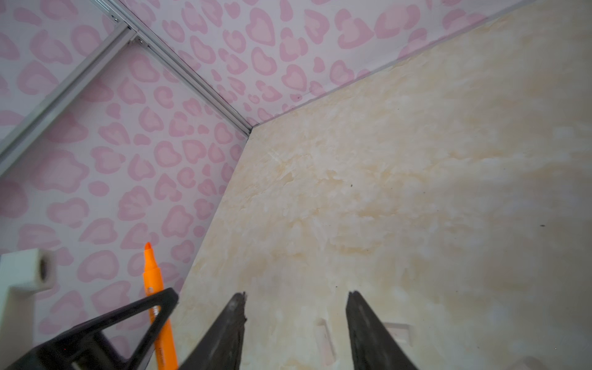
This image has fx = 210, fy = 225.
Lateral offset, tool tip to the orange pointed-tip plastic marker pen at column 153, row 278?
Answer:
Left by 13.4 centimetres
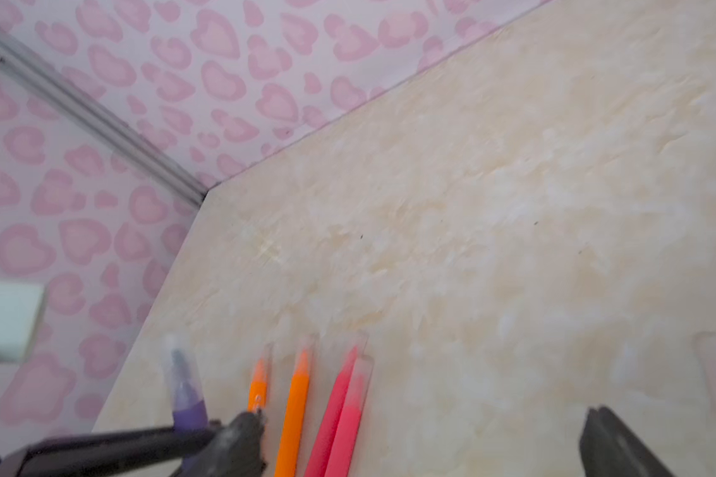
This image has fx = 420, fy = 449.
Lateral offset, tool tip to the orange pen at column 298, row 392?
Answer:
Left by 10.4 centimetres
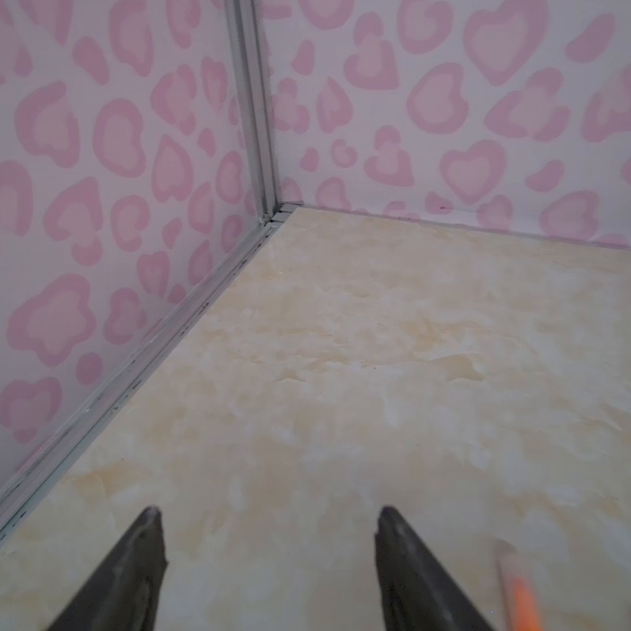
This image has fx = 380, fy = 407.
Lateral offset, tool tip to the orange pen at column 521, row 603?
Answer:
Right by 14.3 centimetres
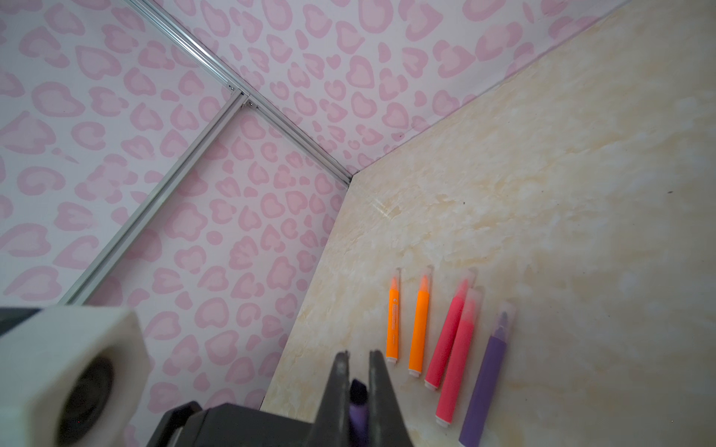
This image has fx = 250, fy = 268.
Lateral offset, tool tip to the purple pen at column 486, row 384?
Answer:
Right by 12.3 centimetres
